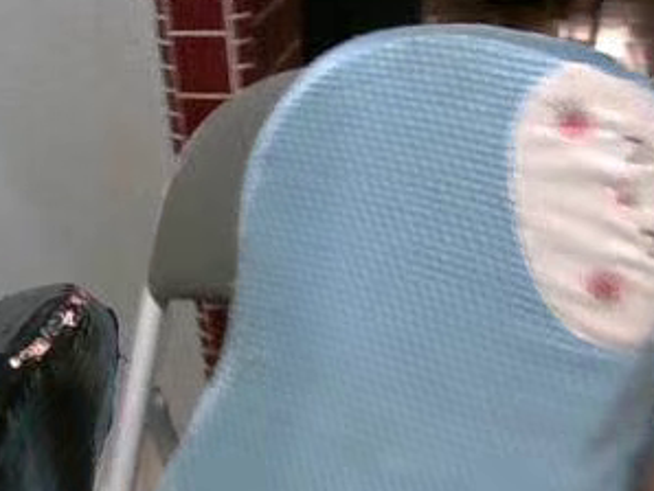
How far away from the viewer does the surface at 196,198 sit (metres)? Round it. Tell me briefly.
In this image, the depth of the surface at 196,198 is roughly 0.66 meters.
How far away from the viewer does the surface at 308,356 sit (metres)? Round it. Tell me briefly.
In this image, the depth of the surface at 308,356 is roughly 0.53 meters.
How far away from the viewer does the surface at 246,3 sit (metres)? Round it. Tell me briefly.
In this image, the depth of the surface at 246,3 is roughly 0.68 meters.
